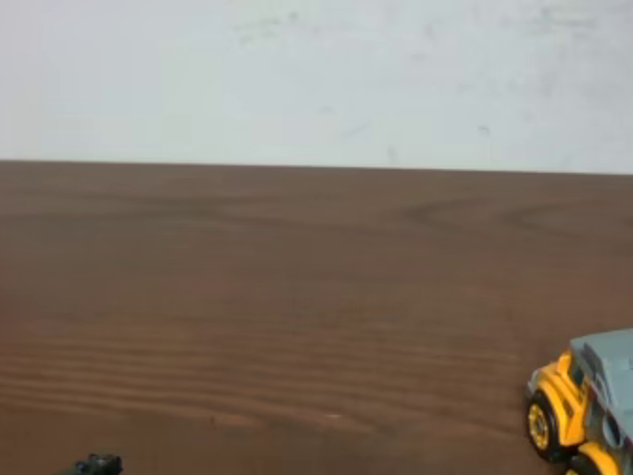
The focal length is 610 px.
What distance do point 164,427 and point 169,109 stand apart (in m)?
0.392

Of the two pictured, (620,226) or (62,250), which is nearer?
(620,226)

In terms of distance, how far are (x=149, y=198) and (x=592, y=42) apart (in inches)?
16.95

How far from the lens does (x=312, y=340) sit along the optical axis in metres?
0.394

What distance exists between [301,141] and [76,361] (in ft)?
1.057

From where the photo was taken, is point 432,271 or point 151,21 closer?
point 432,271

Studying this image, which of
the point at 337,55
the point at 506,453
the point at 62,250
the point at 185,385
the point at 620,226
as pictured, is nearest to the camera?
the point at 506,453

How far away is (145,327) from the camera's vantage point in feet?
1.388

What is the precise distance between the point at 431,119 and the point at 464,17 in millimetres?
98

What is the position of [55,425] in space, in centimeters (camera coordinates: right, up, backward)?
(-14.1, -10.3, -35.1)

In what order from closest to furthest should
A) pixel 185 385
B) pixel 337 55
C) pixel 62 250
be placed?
pixel 185 385 → pixel 62 250 → pixel 337 55

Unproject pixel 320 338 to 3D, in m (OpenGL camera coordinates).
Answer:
(0.003, -0.065, -0.394)

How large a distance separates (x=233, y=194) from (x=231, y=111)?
0.302 ft

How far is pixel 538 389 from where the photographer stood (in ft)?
0.938

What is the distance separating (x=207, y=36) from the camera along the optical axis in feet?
1.986

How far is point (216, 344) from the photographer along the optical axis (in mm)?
401

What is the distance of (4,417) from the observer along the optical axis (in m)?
0.360

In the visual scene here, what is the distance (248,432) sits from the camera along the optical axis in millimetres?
330

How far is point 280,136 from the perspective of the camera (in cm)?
63.7

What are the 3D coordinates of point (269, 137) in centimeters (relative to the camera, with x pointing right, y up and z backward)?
(-4.5, 10.0, -64.1)

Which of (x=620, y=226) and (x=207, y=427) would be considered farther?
(x=620, y=226)

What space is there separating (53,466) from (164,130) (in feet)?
1.342

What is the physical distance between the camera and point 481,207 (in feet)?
1.753
